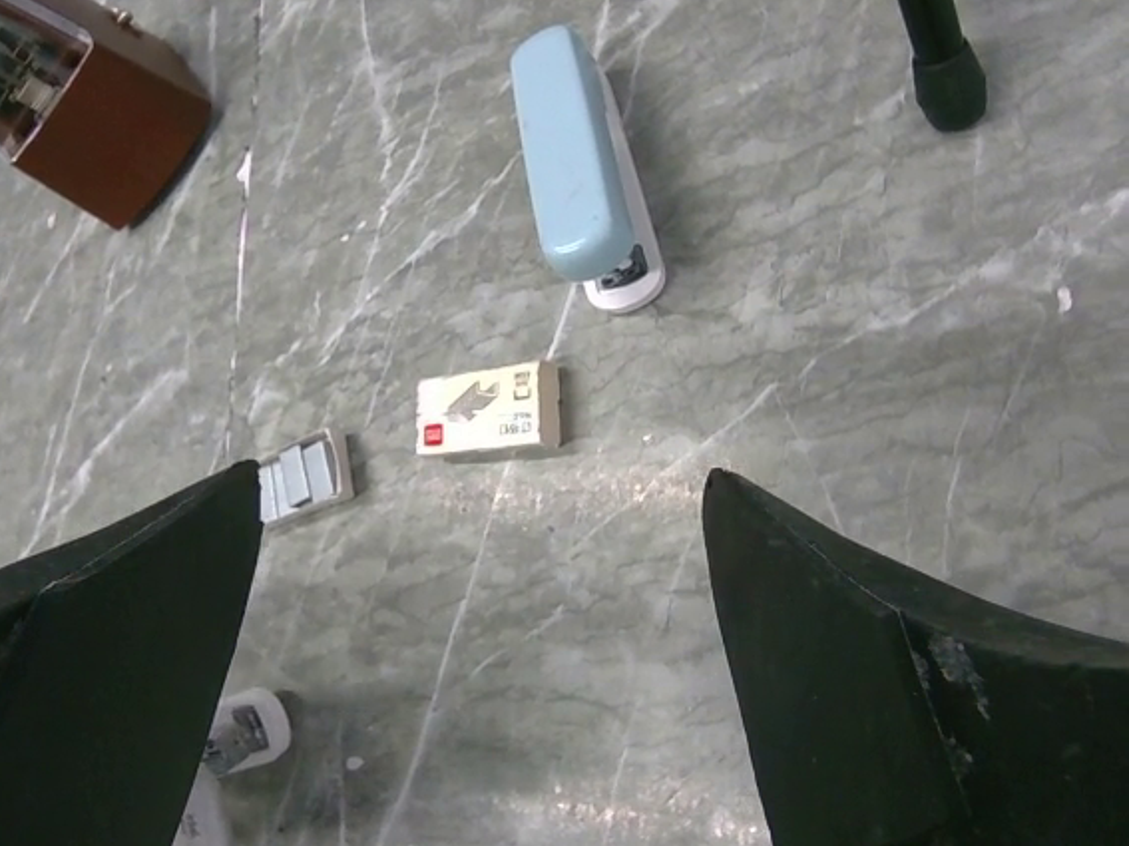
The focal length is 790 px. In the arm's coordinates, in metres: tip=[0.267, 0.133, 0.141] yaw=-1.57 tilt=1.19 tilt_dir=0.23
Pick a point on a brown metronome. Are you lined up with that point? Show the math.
Brown metronome: at (42, 72)
Spot straight below the gripper: (698, 534)
Error right in the image ≈ -0.287 m
Error up in the image ≈ 0.231 m
Image right, in the arm's axes = (cos(yaw), sin(yaw)) = (cos(-1.57), sin(-1.57)) = (0.001, -1.000)
Image up, in the arm's axes = (-sin(yaw), cos(yaw)) = (1.000, 0.001)
Move = error right * image right + error up * image up = -0.287 * (0.001, -1.000) + 0.231 * (1.000, 0.001) = (0.231, 0.287) m
Goal = tip + move = (0.267, 0.133) + (0.231, 0.287) = (0.498, 0.420) m
Distance to move = sqrt(0.231^2 + 0.287^2) = 0.368 m
Lined up (within 0.02 m)? 0.368 >= 0.02, so no
